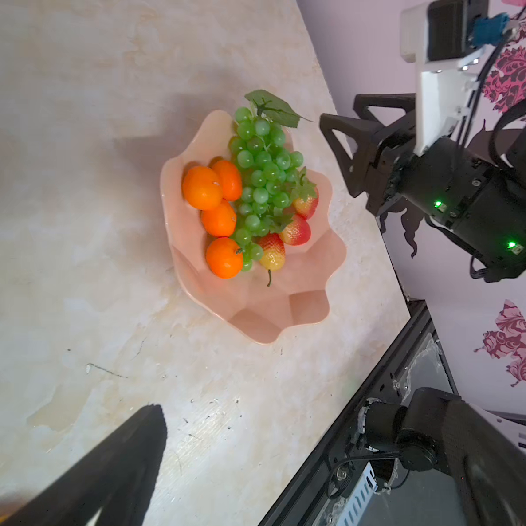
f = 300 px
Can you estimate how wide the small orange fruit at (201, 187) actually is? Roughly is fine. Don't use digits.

Four centimetres.

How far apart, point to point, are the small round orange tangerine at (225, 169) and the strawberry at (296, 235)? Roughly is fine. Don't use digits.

Twelve centimetres.

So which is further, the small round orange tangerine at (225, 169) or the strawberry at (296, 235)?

The strawberry.

